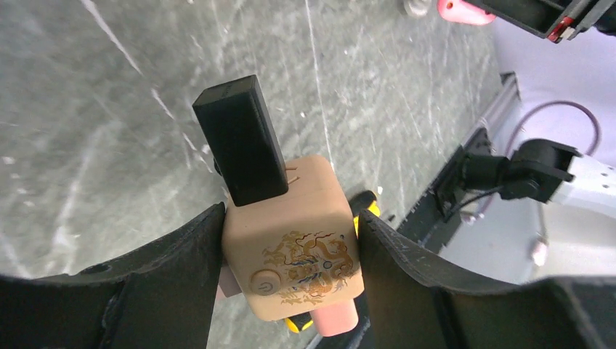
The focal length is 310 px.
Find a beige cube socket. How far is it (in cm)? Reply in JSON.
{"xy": [289, 238], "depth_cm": 12.7}
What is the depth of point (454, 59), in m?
0.52
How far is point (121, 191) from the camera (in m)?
0.24
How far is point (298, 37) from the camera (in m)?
0.33
